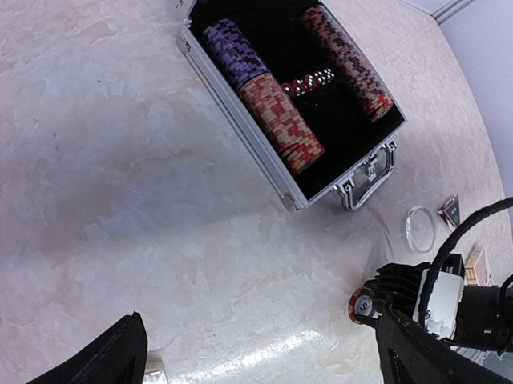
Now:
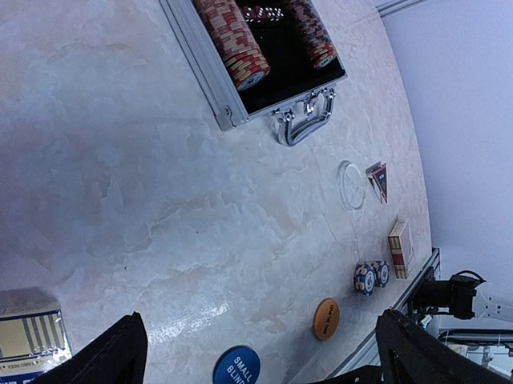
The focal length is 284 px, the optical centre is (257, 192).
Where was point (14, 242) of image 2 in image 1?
hidden
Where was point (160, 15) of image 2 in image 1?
[216, 111]
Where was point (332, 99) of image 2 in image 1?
[393, 151]
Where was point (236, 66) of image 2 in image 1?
[291, 156]
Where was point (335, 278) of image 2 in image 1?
hidden
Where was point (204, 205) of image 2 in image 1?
[277, 279]
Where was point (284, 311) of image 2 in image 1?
[352, 355]
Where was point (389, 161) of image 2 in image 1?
[463, 189]
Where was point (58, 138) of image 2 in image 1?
[150, 244]
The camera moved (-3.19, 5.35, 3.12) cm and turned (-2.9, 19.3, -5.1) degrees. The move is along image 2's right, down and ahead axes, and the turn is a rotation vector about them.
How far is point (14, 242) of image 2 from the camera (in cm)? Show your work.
Same point in image 1: hidden, so can't triangulate
Estimated depth ≈ 11.7 cm
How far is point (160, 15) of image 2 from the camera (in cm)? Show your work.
Same point in image 1: (216, 111)
Lens distortion: too large to triangulate
Estimated depth ≈ 19.7 cm
